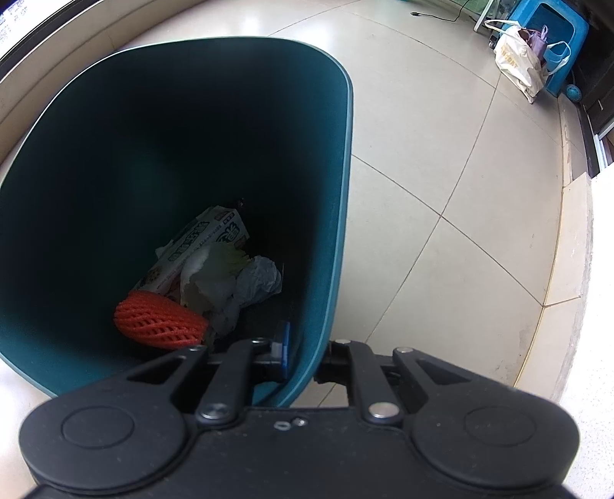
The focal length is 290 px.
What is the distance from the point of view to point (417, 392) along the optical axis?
6.7cm

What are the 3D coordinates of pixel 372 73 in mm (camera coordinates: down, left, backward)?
(-417, -137, -539)

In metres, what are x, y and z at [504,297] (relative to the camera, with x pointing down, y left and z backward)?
(0.060, -0.318, -0.395)

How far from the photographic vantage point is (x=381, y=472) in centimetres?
3.9

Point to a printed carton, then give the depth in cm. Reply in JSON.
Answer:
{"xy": [199, 245], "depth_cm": 28.3}

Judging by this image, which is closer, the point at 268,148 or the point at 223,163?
the point at 268,148

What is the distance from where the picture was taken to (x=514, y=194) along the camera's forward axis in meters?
0.47

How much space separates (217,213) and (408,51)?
27.63 inches

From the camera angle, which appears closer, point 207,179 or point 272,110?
point 272,110

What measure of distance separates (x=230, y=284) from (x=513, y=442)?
0.29 m

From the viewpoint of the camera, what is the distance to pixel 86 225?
17.5 centimetres

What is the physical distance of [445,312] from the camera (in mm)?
381

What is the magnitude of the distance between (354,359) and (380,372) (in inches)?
0.44

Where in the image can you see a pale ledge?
(575, 249)

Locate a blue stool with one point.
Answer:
[552, 34]

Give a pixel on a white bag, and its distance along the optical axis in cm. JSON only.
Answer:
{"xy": [515, 63], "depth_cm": 56.5}

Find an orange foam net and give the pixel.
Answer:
(161, 320)

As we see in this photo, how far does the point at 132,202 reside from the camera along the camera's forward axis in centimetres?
21.4

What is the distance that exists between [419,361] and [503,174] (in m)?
0.58

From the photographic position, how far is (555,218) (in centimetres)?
46.5

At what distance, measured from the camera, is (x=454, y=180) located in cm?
46.0
